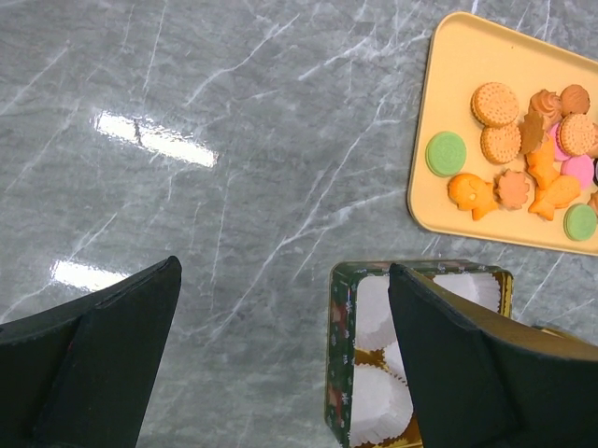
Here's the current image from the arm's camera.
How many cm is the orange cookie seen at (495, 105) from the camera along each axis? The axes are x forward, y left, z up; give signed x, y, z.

(37.3, -20.4, 12.5)

